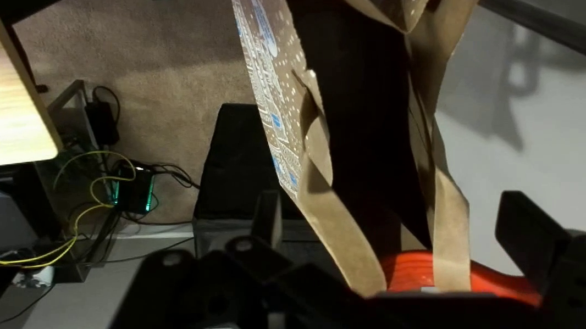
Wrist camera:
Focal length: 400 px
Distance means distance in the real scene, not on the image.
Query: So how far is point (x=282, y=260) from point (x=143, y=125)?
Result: ~1.82m
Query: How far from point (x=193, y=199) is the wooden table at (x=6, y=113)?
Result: ~1.49m
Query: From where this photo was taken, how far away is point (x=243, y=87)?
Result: ~1.72m
